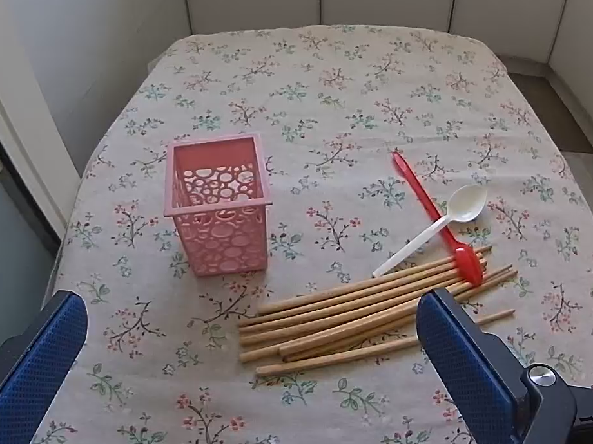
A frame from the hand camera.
Question: what move in the camera's directions, left/right, up/down and forward/back, gets the white spoon seen at (467, 202) to where the pink perforated holder seen at (216, 181) is? In centimeters, please. Count right and up and forward as positive.
Answer: (-26.2, 2.2, -2.3)

Question: What displacement of the red spoon seen at (467, 262), in camera-frame left/right, up/down and forward/back, would make it coincide with the pink perforated holder seen at (216, 181)? In centimeters, please. Positive means right and up and forward.
Answer: (-23.0, 7.5, 3.6)

Question: Is the pink perforated holder seen at (216, 181) narrow enough for the fingers, given they open to 4 centimetres?
Answer: no

